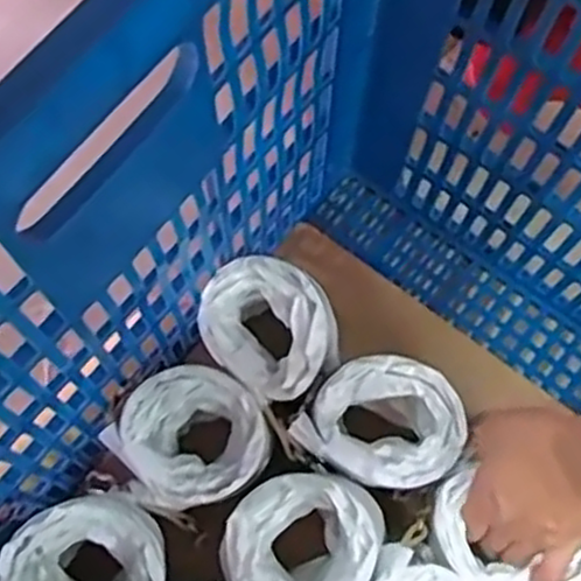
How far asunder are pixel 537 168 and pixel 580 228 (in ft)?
0.19

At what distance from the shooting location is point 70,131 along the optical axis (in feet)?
1.02

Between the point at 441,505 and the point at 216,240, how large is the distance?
0.23m

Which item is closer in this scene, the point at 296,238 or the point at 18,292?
the point at 18,292

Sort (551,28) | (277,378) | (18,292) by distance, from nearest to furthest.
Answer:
(18,292) → (551,28) → (277,378)

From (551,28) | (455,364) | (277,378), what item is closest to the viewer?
(551,28)

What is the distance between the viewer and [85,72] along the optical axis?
0.30 m

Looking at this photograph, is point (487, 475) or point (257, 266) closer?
point (487, 475)

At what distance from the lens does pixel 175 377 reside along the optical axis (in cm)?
54.2

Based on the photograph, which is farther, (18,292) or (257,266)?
(257,266)

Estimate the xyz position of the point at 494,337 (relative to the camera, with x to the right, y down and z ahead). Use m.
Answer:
(0.171, 0.040, 0.673)

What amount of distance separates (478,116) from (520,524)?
0.27m

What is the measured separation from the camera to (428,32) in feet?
1.67

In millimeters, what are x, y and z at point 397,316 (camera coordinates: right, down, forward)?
(89, 22, 668)

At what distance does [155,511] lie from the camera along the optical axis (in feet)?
1.90

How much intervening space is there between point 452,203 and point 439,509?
0.830 feet

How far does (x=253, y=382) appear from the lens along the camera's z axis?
56.2 cm

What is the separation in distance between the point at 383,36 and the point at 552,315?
287 millimetres

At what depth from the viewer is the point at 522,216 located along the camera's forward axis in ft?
1.99

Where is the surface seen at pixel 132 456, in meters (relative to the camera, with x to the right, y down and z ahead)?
(-0.105, 0.111, 0.532)

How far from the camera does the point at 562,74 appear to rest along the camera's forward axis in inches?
18.28

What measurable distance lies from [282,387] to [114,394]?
117 millimetres

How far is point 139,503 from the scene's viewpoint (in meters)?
0.57
